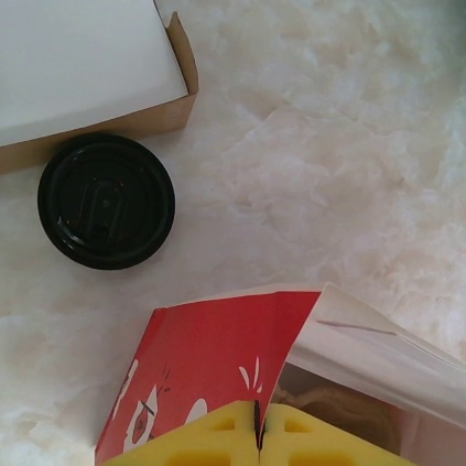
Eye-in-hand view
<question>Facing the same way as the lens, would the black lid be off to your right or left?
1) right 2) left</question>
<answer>2</answer>
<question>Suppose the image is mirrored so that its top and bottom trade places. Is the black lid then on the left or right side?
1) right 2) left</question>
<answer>2</answer>
